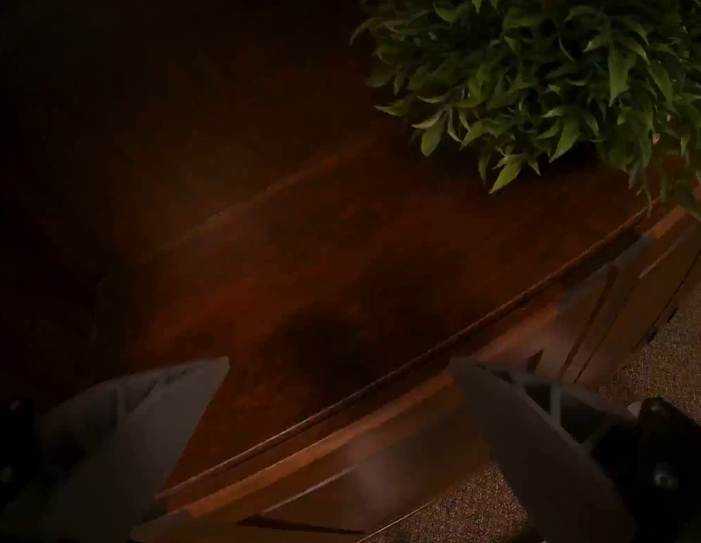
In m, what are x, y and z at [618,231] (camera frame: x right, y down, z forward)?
(0.216, -0.032, 0.253)

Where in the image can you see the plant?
[559, 48]

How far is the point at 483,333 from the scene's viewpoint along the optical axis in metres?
0.235

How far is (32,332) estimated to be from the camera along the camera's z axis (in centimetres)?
25.3

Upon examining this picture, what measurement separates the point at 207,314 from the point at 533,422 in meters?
0.283

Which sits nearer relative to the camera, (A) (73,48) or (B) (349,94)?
(A) (73,48)

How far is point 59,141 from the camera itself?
27.4 centimetres

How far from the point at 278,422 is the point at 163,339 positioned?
146mm

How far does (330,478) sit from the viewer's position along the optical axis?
0.849 feet

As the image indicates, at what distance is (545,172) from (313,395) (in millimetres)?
284

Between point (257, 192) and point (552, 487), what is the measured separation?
0.394 metres

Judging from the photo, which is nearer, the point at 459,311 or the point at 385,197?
the point at 459,311

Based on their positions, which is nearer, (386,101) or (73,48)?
(73,48)

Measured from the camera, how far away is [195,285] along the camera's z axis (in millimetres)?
327

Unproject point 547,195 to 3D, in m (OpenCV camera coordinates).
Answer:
(0.173, -0.066, 0.289)

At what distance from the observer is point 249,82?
0.323 metres

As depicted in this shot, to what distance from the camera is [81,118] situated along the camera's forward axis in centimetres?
27.2

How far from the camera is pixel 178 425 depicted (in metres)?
0.084
